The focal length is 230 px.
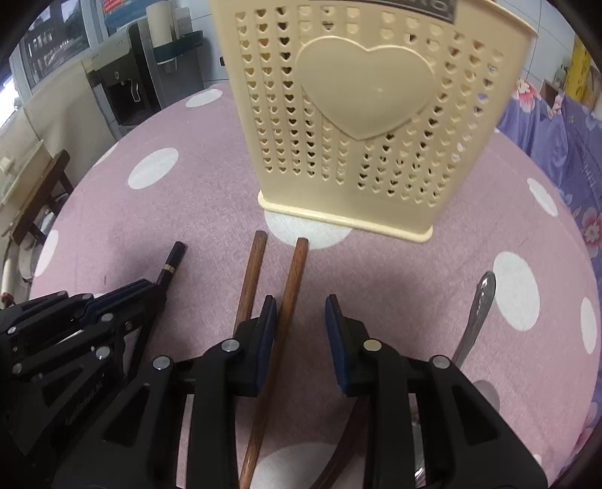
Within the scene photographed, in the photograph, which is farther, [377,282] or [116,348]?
[377,282]

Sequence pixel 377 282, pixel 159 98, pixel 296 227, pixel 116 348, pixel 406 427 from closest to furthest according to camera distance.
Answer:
pixel 406 427, pixel 116 348, pixel 377 282, pixel 296 227, pixel 159 98

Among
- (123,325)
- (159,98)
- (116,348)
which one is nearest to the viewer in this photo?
(116,348)

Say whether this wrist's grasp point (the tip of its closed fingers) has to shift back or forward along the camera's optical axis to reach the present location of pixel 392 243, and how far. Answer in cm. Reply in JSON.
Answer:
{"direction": "forward", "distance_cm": 2.1}

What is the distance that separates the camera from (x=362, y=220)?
6.03 inches

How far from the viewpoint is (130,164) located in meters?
0.224

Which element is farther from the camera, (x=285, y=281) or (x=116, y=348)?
(x=285, y=281)

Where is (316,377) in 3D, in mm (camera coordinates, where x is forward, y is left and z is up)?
(107, -8, -71)

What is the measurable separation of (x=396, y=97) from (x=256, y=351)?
4.43 inches

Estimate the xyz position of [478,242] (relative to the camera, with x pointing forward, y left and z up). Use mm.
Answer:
(148, -144, 1)

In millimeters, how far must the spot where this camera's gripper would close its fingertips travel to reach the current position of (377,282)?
48

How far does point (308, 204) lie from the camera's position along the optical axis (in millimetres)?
156

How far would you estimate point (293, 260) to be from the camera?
0.463 feet

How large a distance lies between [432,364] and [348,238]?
0.102 metres

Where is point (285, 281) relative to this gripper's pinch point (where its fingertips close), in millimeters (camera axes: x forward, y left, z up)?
(9, 10, 13)

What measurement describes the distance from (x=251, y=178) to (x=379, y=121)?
0.127 m

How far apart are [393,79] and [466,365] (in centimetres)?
15.8

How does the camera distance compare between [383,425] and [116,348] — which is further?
[116,348]

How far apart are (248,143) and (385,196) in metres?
0.086

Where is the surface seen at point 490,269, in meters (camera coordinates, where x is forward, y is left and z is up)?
(0.134, -0.148, -0.020)

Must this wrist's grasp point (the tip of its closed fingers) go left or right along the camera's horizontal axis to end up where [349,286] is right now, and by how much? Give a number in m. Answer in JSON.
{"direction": "right", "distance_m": 0.028}

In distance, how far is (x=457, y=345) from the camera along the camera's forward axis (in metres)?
0.109

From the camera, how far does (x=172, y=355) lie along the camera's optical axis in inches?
4.42

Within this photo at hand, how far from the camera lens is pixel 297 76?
0.079 meters

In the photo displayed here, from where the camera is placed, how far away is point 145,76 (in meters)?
0.474

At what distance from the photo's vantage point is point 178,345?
11.6 centimetres

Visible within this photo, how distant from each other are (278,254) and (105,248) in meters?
0.165
